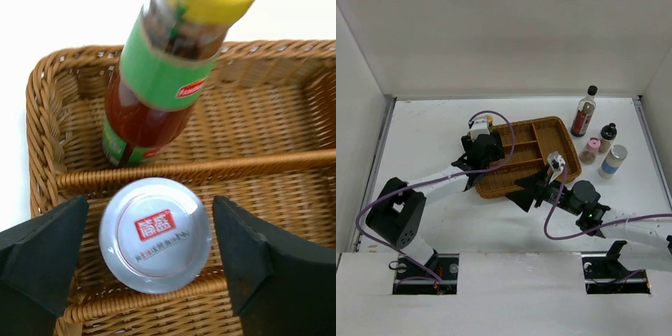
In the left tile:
Prompt: Looking at this frame, how far are the fingertips from the green-red bottle at 162,84? Answer in a sentence.
Response: Right now, the green-red bottle at 162,84 is 6 centimeters from the gripper tips.

Prompt: What is the current distance between the fingertips and the white-lidded jar at 156,234? Answer in a sentence.
Response: Right now, the white-lidded jar at 156,234 is 2 centimeters from the gripper tips.

